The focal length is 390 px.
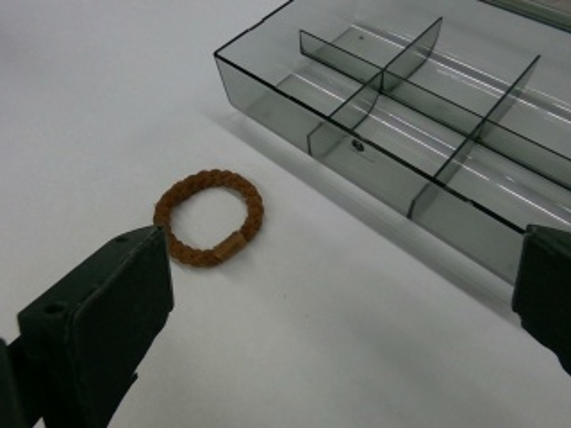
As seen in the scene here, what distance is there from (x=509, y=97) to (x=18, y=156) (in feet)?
0.90

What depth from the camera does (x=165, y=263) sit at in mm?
90

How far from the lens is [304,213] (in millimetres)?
192

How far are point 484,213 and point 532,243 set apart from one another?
51 mm

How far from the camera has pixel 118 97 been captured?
0.831ft

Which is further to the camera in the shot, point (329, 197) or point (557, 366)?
point (329, 197)

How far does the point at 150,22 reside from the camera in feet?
0.97

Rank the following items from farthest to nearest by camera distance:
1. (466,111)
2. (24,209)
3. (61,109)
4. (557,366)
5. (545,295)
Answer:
(61,109) > (24,209) > (466,111) > (557,366) > (545,295)

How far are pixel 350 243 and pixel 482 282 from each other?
0.196ft

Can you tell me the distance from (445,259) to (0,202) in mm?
231

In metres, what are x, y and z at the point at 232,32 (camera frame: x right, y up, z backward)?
(-0.037, 0.129, -0.278)

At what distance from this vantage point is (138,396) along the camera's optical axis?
0.511ft

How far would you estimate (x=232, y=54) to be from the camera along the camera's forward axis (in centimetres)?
20.0

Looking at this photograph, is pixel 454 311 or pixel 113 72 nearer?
pixel 454 311

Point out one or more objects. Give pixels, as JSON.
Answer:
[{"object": "brown braided hair tie", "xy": [207, 218]}, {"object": "clear divided box", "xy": [463, 115]}]

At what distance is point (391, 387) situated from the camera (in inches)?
5.76

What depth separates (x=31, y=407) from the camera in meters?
0.06

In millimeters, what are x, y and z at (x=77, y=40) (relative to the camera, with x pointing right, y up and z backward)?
(-152, 128, -292)
